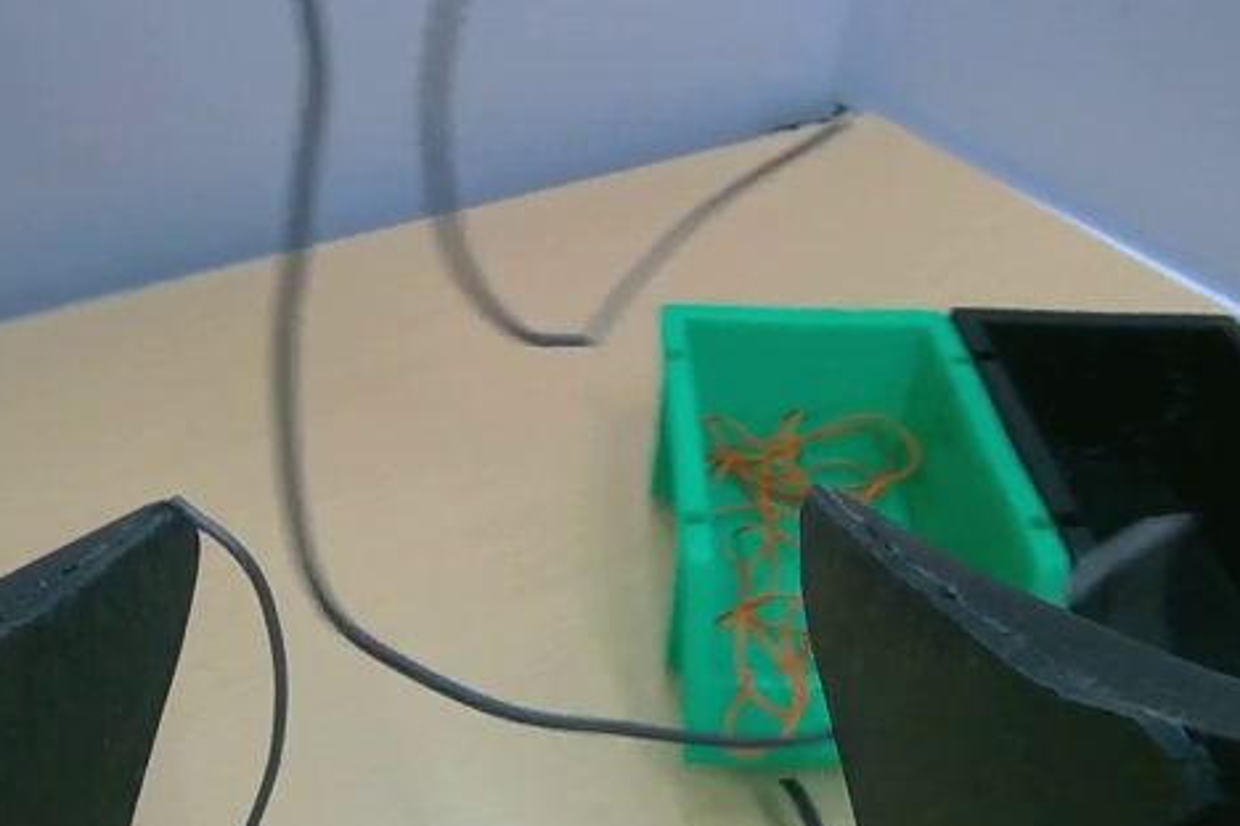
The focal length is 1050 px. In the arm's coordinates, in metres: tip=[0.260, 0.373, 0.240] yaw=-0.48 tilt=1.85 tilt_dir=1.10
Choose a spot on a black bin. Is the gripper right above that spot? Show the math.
Black bin: at (1140, 416)
Spot straight below the gripper: below the picture
Error right in the picture ≈ 0.273 m
Error up in the picture ≈ 0.258 m
Picture right, in the arm's axes = (cos(yaw), sin(yaw)) = (cos(-0.48), sin(-0.48)) = (0.887, -0.462)
Picture up, in the arm's axes = (-sin(yaw), cos(yaw)) = (0.462, 0.887)
Move = error right × picture right + error up × picture up = 0.273 × (0.887, -0.462) + 0.258 × (0.462, 0.887) = (0.361, 0.103) m
Goal = tip + move = (0.260, 0.373) + (0.361, 0.103) = (0.621, 0.476) m
Distance to move = √(0.361² + 0.103²) = 0.375 m
Lined up (within 0.02 m)? 0.375 ≥ 0.02, so no
